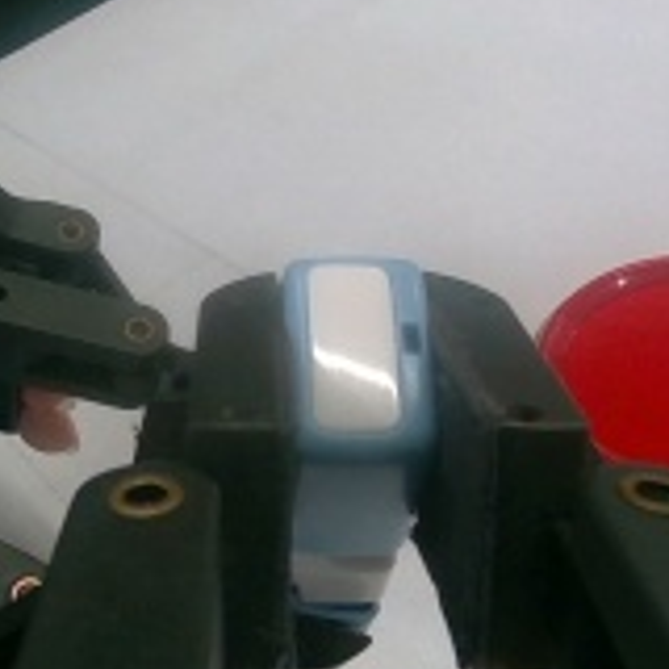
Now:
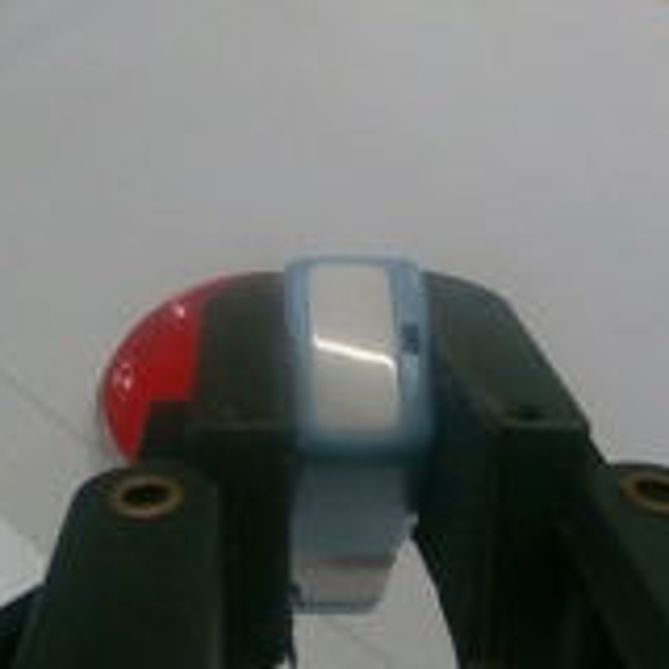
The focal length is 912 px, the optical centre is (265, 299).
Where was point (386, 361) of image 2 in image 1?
moved
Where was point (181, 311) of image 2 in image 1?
[601, 297]
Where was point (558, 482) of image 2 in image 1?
on the gripper
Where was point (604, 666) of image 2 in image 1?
on the gripper
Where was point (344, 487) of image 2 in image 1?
on the gripper
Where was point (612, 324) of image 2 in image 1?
out of view
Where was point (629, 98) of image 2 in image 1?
out of view
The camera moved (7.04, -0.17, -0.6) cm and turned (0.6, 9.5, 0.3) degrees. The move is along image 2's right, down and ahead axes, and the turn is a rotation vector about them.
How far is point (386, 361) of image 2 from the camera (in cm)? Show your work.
Match in image 1: it moved, so can't triangulate
Depth ≈ 8.8 cm
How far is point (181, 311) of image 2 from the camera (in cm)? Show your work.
Match in image 1: (601, 297)
Lens distortion: small
With the camera's turn undone = (601, 297) rotated by (-0.6, -9.5, -0.3) degrees = (438, 305)
Parallax in x = 438 − 181 = 257 px
Pixels from centre = 438 − 265 = 173 px
Depth = (focal length × move right − pixels from centre × move ahead) ÷ parallax = (912 × 7.04 − 173 × (-0.6)) ÷ 257 = (6420.48 − (-103.8)) ÷ 257 = 6524.28 ÷ 257 = 25.4 cm
